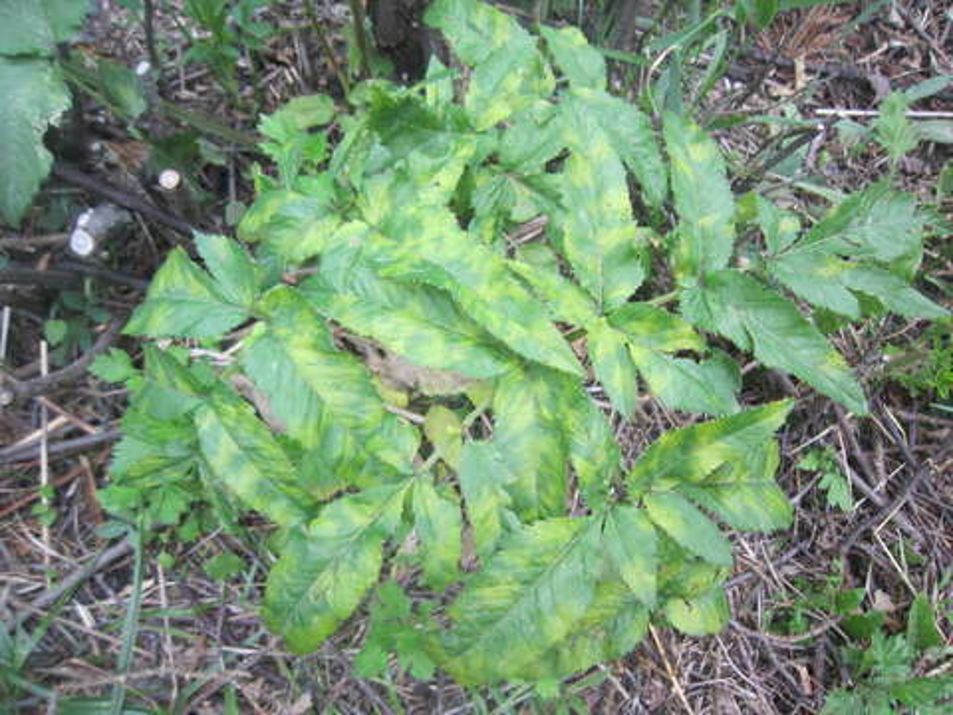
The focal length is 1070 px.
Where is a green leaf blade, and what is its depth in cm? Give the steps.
Pixel: (773, 334)
Endpoints: (705, 286), (866, 402)
Apparent span = √((866 − 705)² + (402 − 286)²) = 198 px
True span ≈ 8.6 cm
Distance = focal length × true span ÷ apparent span = 1070 × 8.6 ÷ 198 = 46.5 cm
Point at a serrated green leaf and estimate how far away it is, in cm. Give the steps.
Pixel: (411, 324)
Endpoints: (304, 283), (509, 364)
Apparent span = √((509 − 304)² + (364 − 283)²) = 220 px
True span ≈ 9.3 cm
Distance = focal length × true span ÷ apparent span = 1070 × 9.3 ÷ 220 = 45.2 cm
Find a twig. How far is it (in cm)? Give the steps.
Pixel: (44, 455)
Endpoints: (44, 340), (48, 576)
Apparent span = √((48 − 44)² + (576 − 340)²) = 236 px
True span ≈ 13.4 cm
Distance = focal length × true span ÷ apparent span = 1070 × 13.4 ÷ 236 = 60.8 cm
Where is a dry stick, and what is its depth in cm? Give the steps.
Pixel: (124, 199)
Endpoints: (54, 167), (193, 231)
Apparent span = √((193 − 54)² + (231 − 167)²) = 153 px
True span ≈ 8.4 cm
Distance = focal length × true span ÷ apparent span = 1070 × 8.4 ÷ 153 = 58.7 cm
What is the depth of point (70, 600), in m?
0.576
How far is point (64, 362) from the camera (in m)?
0.622
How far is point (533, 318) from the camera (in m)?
0.441
